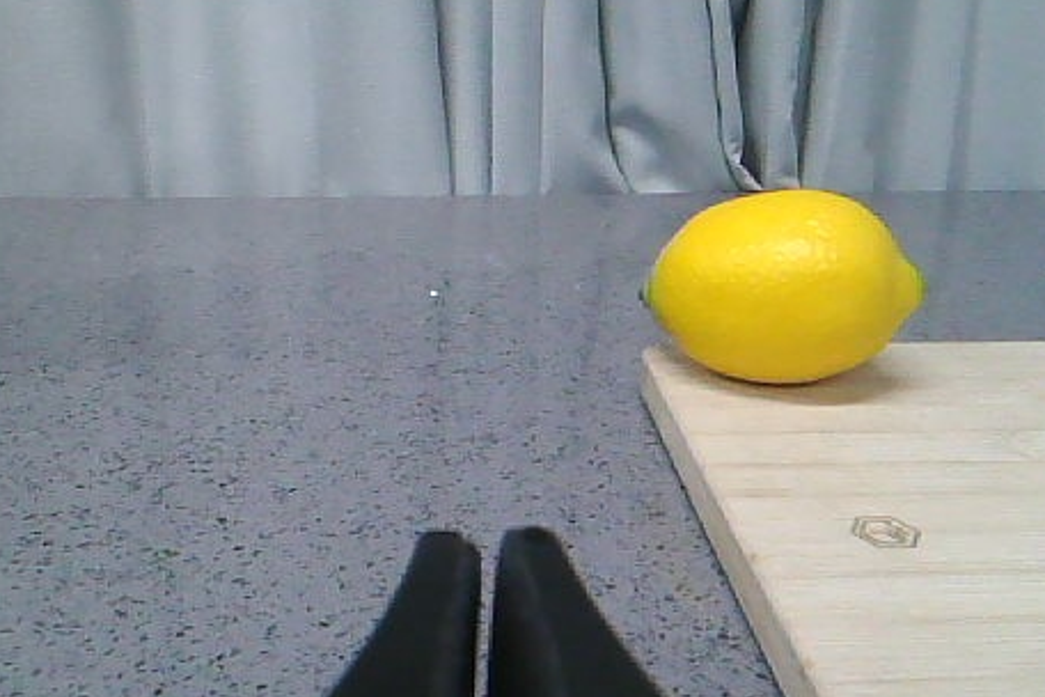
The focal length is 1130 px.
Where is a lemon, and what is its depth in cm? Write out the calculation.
Position in the image: (787, 285)
Opposite edges: (704, 365), (863, 207)
Size in pixels = sqrt((863 - 704)^2 + (365 - 207)^2) = 224 px
Actual size: about 7.4 cm
Distance = focal length * actual size / size in pixels = 1130 * 7.4 / 224 = 37.3 cm
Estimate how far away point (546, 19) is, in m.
0.696
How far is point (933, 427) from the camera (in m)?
0.365
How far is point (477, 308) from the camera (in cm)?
52.9
